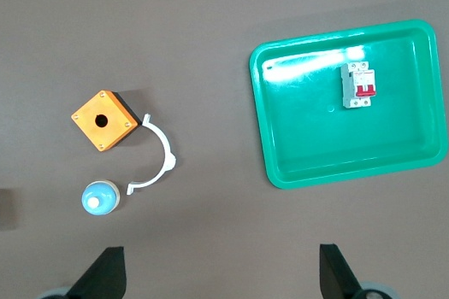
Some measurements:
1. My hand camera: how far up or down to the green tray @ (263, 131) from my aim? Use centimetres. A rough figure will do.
up: 1
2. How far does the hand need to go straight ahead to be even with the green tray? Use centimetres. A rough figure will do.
44
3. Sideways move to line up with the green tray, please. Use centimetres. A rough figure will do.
right: 5
